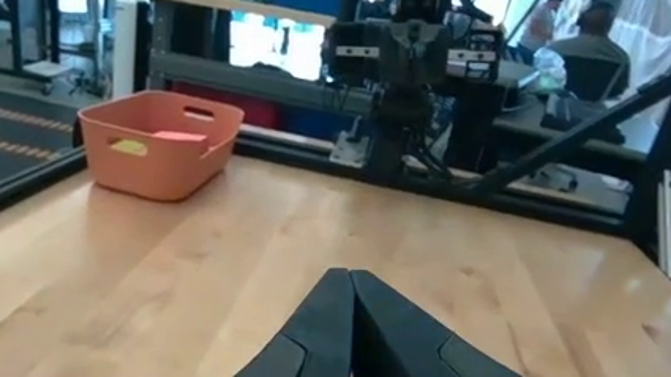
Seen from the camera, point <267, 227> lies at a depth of 55.2 centimeters.
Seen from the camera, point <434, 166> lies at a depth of 76.6 centimeters.
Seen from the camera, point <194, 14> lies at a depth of 237.6 centimeters.
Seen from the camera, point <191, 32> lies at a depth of 242.5 centimeters.
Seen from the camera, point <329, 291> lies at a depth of 9.3 centimeters.
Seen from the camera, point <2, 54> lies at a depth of 430.8 centimeters.
